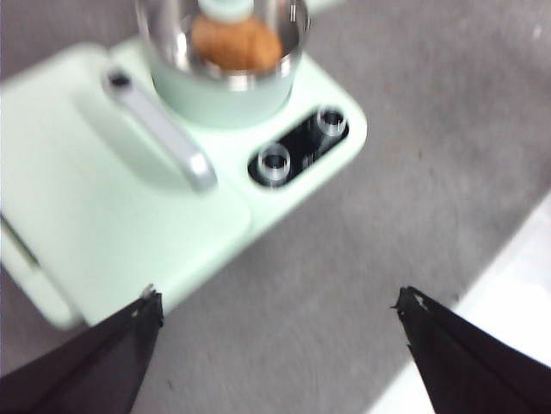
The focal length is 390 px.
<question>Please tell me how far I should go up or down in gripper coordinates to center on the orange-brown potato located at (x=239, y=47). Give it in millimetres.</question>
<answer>up by 83</answer>
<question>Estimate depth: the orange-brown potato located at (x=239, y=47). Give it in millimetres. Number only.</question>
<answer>361</answer>
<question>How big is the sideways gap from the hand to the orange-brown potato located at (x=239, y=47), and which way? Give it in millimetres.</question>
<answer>left by 40</answer>
